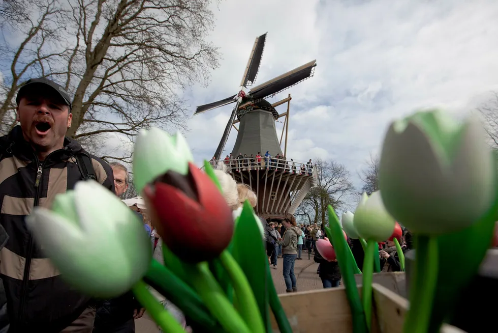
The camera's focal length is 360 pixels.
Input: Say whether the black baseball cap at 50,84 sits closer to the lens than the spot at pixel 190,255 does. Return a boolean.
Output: False
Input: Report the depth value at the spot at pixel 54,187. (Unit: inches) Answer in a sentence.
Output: Relative to the camera, the spot at pixel 54,187 sits at a depth of 53.6 in.
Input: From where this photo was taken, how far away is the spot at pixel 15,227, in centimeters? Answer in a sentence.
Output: The distance between the lens and the spot at pixel 15,227 is 128.6 cm.
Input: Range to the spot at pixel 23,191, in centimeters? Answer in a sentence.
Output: Measured from the camera, the spot at pixel 23,191 is 133.4 cm away.
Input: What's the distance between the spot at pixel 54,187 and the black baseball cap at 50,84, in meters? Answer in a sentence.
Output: A string stretched from the spot at pixel 54,187 to the black baseball cap at 50,84 would measure 0.383 m.
